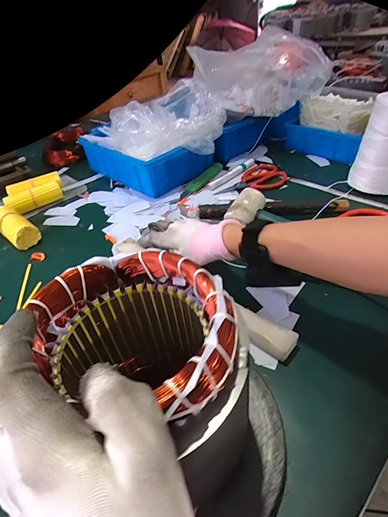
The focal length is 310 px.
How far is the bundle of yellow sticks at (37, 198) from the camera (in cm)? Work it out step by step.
Endpoints: (5, 207), (62, 187)
Physical span: about 12.5 cm
Span in pixels = sqrt((62 - 5)^2 + (207 - 187)^2) = 60 px
Depth = focal length * physical span / span in pixels = 310 * 12.5 / 60 = 64.6 cm
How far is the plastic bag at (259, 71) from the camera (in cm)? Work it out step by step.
Endpoints: (206, 88), (327, 57)
Physical span: about 26.1 cm
Span in pixels = sqrt((327 - 206)^2 + (88 - 57)^2) = 125 px
Depth = focal length * physical span / span in pixels = 310 * 26.1 / 125 = 64.7 cm
